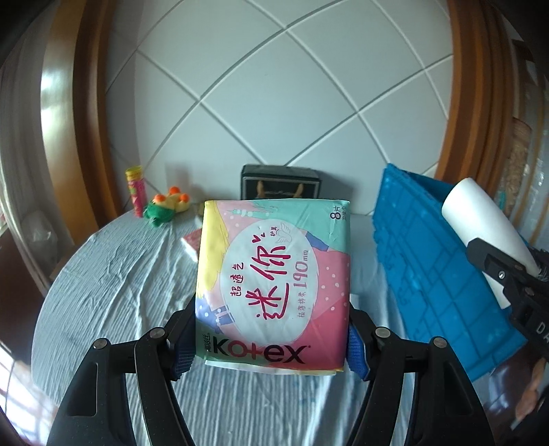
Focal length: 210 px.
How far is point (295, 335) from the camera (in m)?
0.078
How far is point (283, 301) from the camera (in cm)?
8.1
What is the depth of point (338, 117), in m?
0.674
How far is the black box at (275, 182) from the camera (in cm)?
71.5
